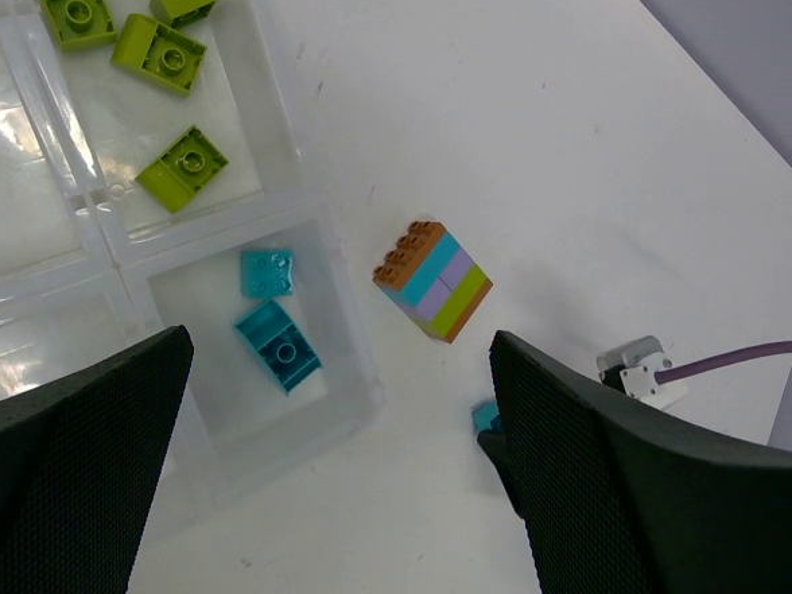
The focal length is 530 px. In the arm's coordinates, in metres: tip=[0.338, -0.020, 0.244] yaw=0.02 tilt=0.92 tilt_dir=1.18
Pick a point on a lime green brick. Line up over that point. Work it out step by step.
Lime green brick: pixel (74, 4)
Where the gripper would land: (191, 280)
Offset right in the picture ≈ -0.068 m
Offset up in the picture ≈ 0.159 m
Picture right, in the arm's axes = (cos(yaw), sin(yaw)) = (cos(0.02), sin(0.02)) = (1.000, 0.020)
Picture up, in the arm's axes = (-sin(yaw), cos(yaw)) = (-0.020, 1.000)
Move = offset right * picture right + offset up * picture up = -0.068 * (1.000, 0.020) + 0.159 * (-0.020, 1.000) = (-0.071, 0.158) m
Target = tip + move = (0.338, -0.020) + (-0.071, 0.158) = (0.267, 0.138) m
Length of the move = sqrt((-0.071)^2 + 0.158^2) = 0.173 m
Lined up before moving (within 0.02 m)? 0.173 >= 0.02, so no
